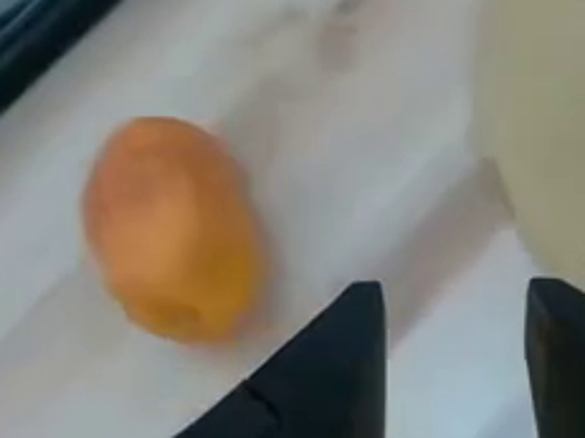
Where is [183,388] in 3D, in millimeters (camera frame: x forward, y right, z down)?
(321, -40, 64)

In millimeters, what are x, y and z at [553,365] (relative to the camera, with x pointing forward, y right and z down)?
(90, 29, 16)

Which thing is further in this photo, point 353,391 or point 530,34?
point 530,34

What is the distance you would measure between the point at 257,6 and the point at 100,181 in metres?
0.127

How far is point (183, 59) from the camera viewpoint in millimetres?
385

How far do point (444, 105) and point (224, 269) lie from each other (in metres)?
0.114

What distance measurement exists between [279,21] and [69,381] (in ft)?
0.587

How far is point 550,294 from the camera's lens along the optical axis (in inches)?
3.86

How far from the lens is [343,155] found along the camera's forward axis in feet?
1.104

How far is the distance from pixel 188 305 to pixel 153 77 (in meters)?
0.142

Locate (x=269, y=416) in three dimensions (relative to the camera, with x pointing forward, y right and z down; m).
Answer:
(0.070, -0.002, 0.016)

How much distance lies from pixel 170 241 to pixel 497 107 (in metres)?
0.138

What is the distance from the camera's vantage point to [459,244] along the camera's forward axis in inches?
11.99

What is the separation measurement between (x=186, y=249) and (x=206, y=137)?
0.203 feet

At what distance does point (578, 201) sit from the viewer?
293mm

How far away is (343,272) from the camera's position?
31.7 centimetres

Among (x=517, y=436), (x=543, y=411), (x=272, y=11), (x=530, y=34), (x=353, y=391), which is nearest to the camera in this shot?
(x=353, y=391)

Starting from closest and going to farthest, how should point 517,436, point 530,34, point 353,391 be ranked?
1. point 353,391
2. point 517,436
3. point 530,34

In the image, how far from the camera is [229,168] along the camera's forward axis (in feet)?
1.076

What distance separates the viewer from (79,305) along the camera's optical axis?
0.352m

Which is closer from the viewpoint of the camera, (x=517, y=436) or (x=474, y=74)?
(x=517, y=436)

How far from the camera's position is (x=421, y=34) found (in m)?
0.347

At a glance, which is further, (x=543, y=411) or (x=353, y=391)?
(x=543, y=411)
